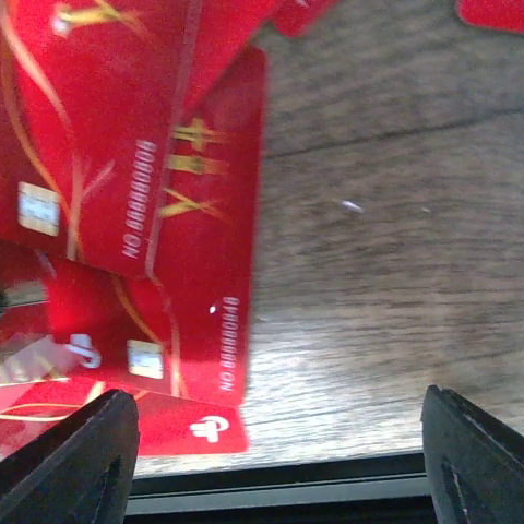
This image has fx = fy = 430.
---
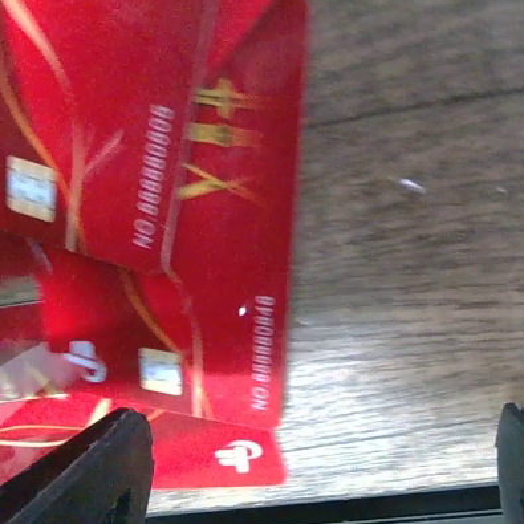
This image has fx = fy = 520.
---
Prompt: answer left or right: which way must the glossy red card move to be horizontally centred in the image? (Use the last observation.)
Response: Right.

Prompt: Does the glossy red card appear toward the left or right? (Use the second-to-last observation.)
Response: Left.

